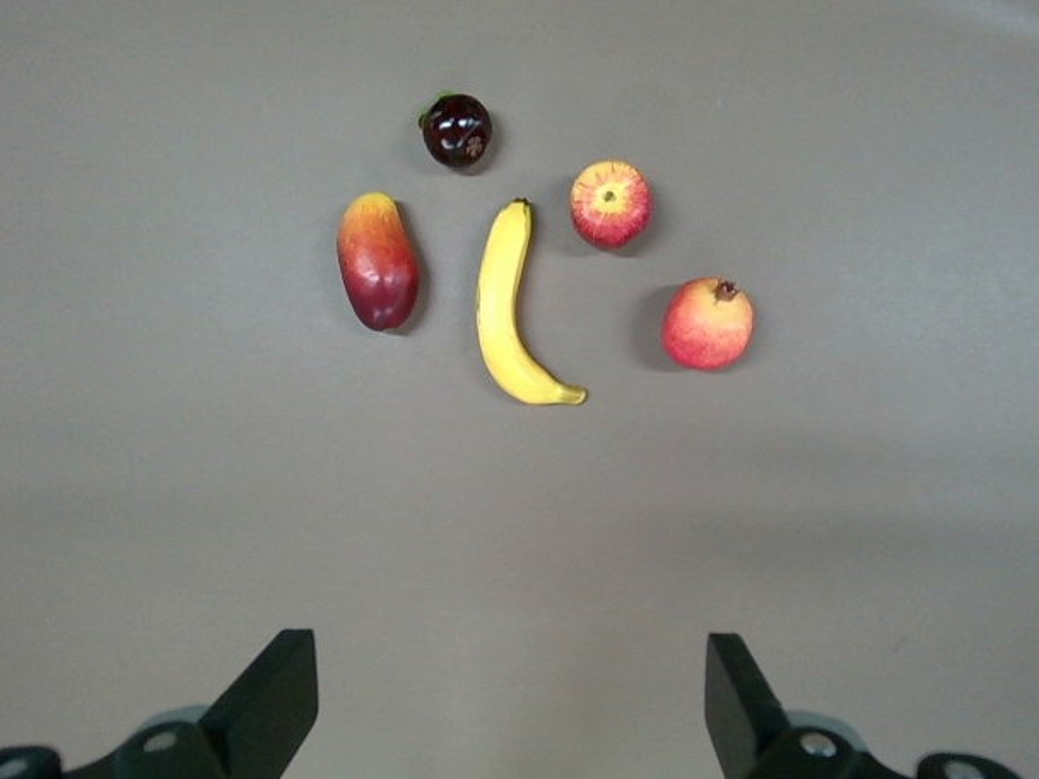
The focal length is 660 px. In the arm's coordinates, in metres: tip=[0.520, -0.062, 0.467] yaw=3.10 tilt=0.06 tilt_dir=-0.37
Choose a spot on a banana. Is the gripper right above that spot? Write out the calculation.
Banana: pixel (518, 374)
Where the gripper would land: (570, 447)
Offset right in the picture ≈ -0.044 m
Offset up in the picture ≈ 0.071 m
Picture right, in the arm's axes = (cos(yaw), sin(yaw)) = (cos(3.10), sin(3.10)) = (-0.999, 0.042)
Picture up, in the arm's axes = (-sin(yaw), cos(yaw)) = (-0.042, -0.999)
Move = offset right * picture right + offset up * picture up = -0.044 * (-0.999, 0.042) + 0.071 * (-0.042, -0.999) = (0.041, -0.073) m
Goal = tip + move = (0.520, -0.062) + (0.041, -0.073) = (0.561, -0.135) m
Length of the move = sqrt(0.041^2 + (-0.073)^2) = 0.084 m
Lined up (within 0.02 m)? 0.084 >= 0.02, so no
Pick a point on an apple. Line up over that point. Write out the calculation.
Apple: pixel (708, 316)
Where the gripper would land: (570, 447)
Offset right in the picture ≈ 0.118 m
Offset up in the picture ≈ 0.116 m
Picture right, in the arm's axes = (cos(yaw), sin(yaw)) = (cos(3.10), sin(3.10)) = (-0.999, 0.042)
Picture up, in the arm's axes = (-sin(yaw), cos(yaw)) = (-0.042, -0.999)
Move = offset right * picture right + offset up * picture up = 0.118 * (-0.999, 0.042) + 0.116 * (-0.042, -0.999) = (-0.123, -0.111) m
Goal = tip + move = (0.520, -0.062) + (-0.123, -0.111) = (0.397, -0.173) m
Length of the move = sqrt((-0.123)^2 + (-0.111)^2) = 0.166 m
Lined up to begin with (within 0.02 m)? 0.166 >= 0.02, so no
